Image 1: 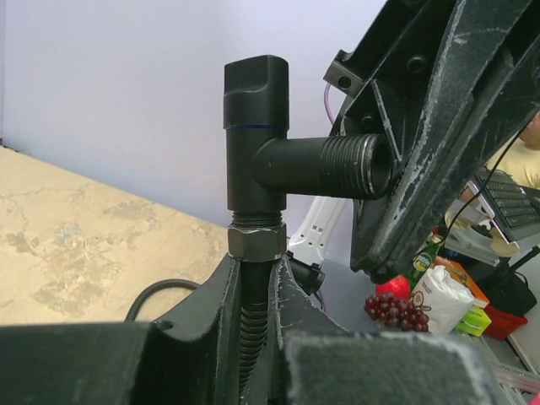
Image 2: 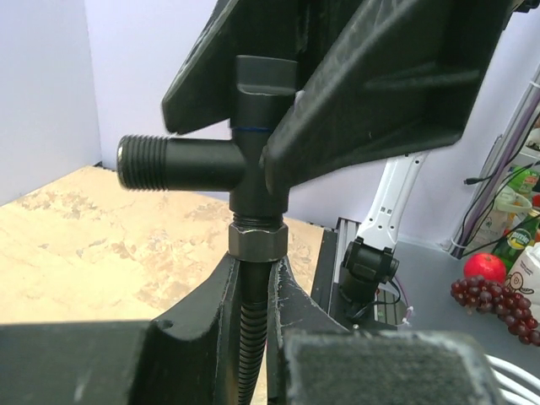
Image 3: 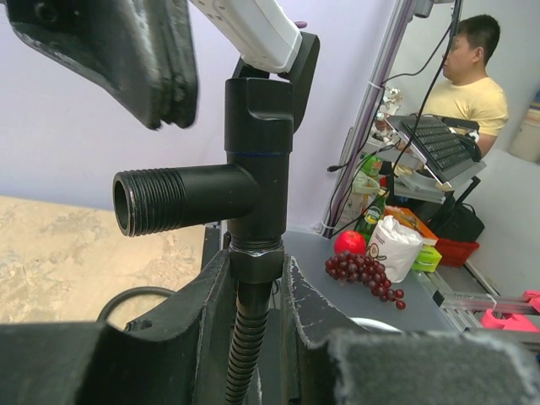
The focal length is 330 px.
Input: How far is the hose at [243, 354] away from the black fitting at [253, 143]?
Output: 0.091m
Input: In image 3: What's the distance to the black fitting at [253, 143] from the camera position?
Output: 0.117m
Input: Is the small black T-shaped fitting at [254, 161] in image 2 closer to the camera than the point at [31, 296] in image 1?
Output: Yes
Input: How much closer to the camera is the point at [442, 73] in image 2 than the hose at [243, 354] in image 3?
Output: 0.035m
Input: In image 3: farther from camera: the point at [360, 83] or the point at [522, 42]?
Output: The point at [522, 42]
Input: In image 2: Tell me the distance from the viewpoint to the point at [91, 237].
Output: 0.679m
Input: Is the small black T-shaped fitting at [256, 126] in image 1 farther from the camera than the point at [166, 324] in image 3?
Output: Yes
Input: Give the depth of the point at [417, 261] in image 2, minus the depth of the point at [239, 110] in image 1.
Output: 0.659m
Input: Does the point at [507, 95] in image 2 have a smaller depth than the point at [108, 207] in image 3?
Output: Yes
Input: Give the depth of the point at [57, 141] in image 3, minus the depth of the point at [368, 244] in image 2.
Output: 0.215m
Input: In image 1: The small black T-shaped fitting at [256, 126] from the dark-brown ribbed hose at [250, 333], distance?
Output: 0.083m
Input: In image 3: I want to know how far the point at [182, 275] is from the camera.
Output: 0.662m
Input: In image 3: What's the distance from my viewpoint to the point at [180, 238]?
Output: 0.773m
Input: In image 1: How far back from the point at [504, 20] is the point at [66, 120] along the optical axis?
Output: 0.731m
